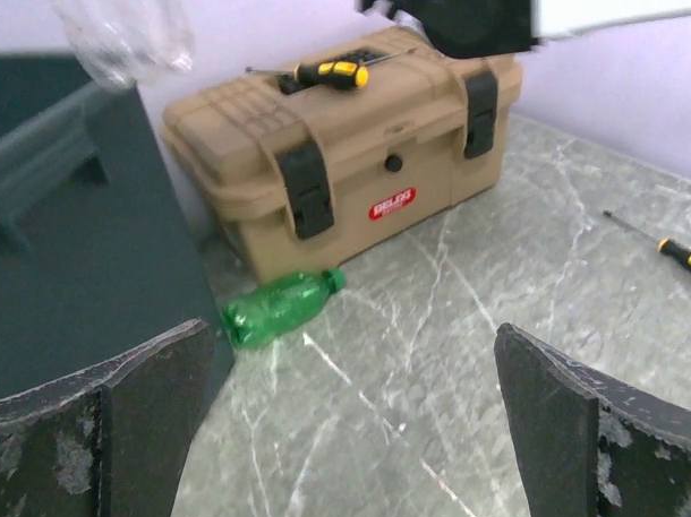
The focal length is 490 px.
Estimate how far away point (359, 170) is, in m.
0.56
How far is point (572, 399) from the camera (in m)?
0.09
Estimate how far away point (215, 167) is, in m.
0.50
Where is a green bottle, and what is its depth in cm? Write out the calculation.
Location: (272, 310)
Edges: (228, 332), (344, 278)
Size in pixels = sqrt((344 - 228)^2 + (332 - 278)^2) = 128 px
Physical size ≈ 16.1 cm
Distance from the camera = focal length * physical size / size in pixels = 490 * 16.1 / 128 = 61.6 cm
